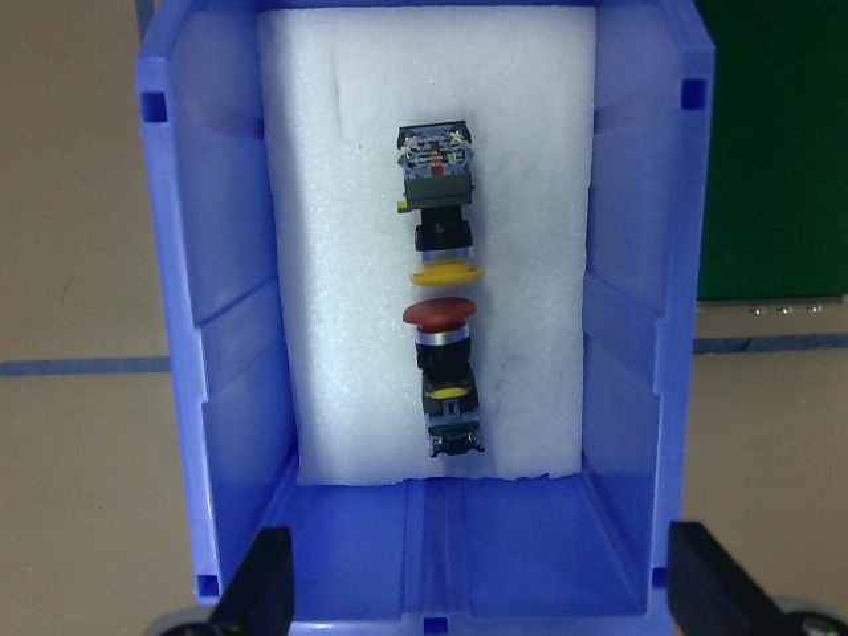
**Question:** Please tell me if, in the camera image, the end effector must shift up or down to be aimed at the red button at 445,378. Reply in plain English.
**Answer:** In image space, the end effector points at the red button at 445,378 after moving up.

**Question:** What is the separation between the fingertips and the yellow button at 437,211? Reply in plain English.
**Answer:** Measured at the fingertips, my distance to the yellow button at 437,211 is 7.1 inches.

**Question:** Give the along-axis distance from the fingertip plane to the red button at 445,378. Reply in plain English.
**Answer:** The along-axis distance from the fingertips to the red button at 445,378 works out to 6.1 inches.

